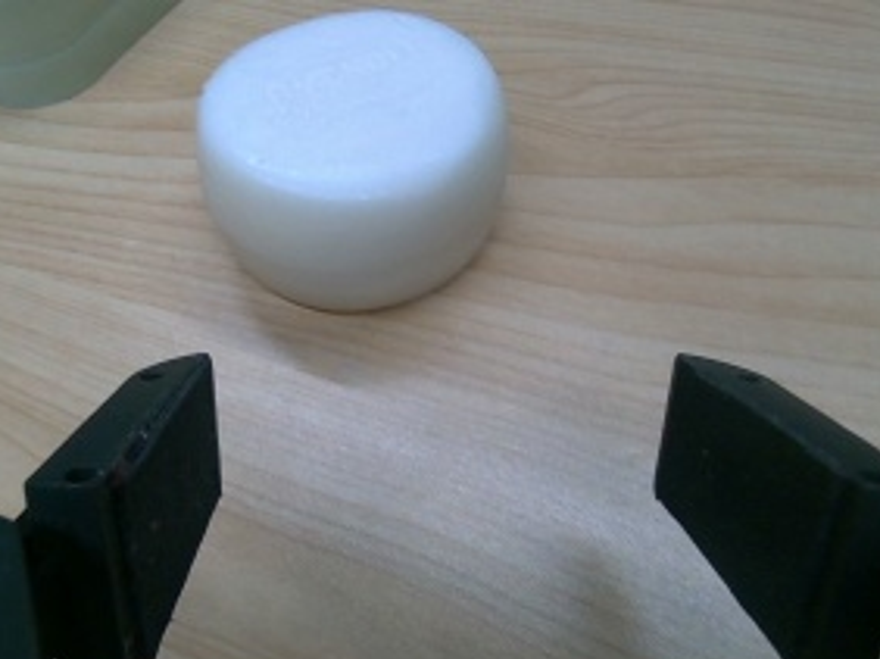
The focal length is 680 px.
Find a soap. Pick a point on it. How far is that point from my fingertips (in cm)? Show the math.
Where the fingertips would meet: at (436, 414), depth ≈ 11.2 cm
Soap: at (347, 148), depth ≈ 12.8 cm
Ahead = object depth − fingertip depth = 12.8 − 11.2 = 1.6 cm
Right of the fingertips ≈ -1.5 cm
Down from the fingertips ≈ -4.9 cm
Distance = √(ahead² + right² + down²) = √(1.6² + (-1.5)² + (-4.9)²) = 5.4 cm
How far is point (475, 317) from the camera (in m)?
0.15
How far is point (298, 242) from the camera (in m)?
0.13
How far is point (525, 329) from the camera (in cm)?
14.6
